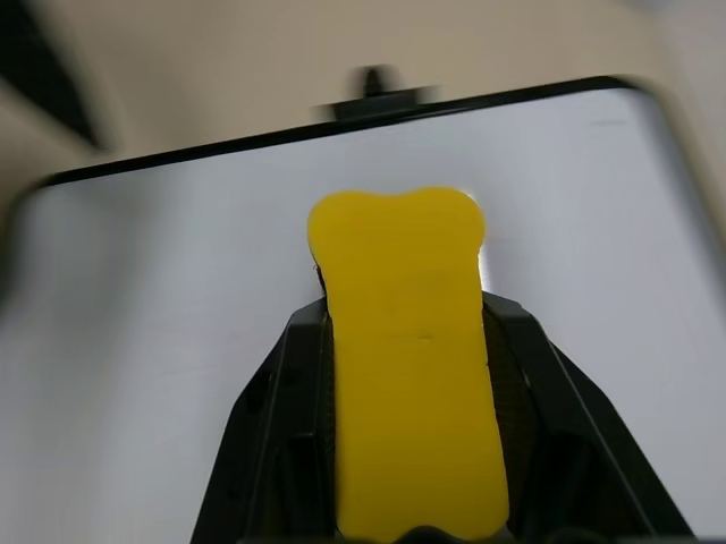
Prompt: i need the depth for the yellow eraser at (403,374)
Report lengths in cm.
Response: The camera is 7.8 centimetres from the yellow eraser at (403,374).

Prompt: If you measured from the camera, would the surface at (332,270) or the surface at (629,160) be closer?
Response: The surface at (332,270), by the look of it.

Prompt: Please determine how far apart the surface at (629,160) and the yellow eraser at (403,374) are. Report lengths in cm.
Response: Roughly 8.6 centimetres.

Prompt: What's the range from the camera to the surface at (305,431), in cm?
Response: It's about 6.1 centimetres away.

